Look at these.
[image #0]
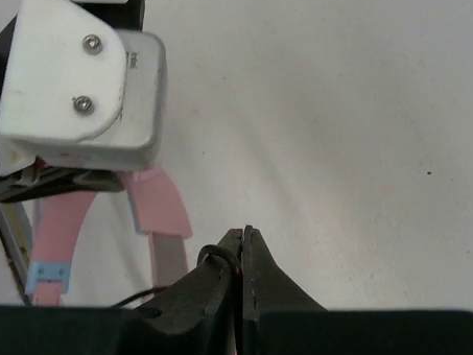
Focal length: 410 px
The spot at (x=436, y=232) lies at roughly 14.4 in from the camera.
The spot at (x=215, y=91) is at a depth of 16.6 in.
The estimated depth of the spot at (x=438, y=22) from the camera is 15.6 in.
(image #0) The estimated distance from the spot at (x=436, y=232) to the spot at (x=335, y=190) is 4.0 in.
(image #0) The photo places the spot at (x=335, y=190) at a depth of 15.2 in.
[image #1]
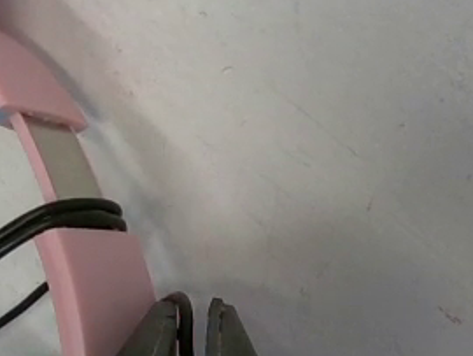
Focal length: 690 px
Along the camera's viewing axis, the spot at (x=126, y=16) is 6.8 in out.
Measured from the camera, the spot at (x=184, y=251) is 6.7 in away.
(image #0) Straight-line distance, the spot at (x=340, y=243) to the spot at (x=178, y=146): 7.3 in.
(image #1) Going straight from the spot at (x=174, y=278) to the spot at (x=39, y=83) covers 2.3 in.
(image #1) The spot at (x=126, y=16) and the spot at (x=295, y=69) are 1.8 in apart.
